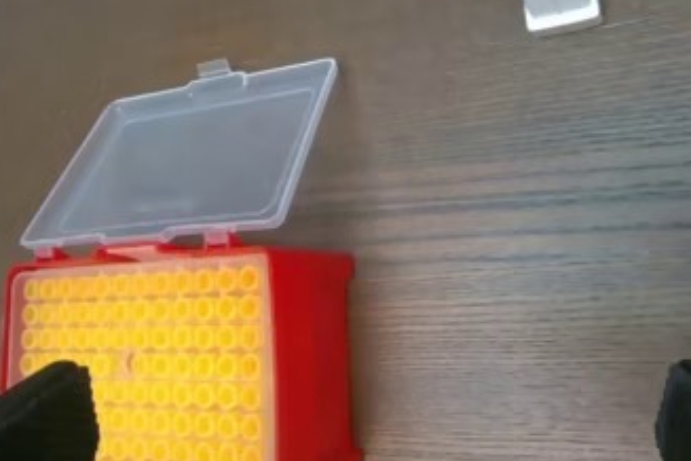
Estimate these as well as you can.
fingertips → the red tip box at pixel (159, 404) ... 159 millimetres
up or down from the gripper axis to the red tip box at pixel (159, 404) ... down
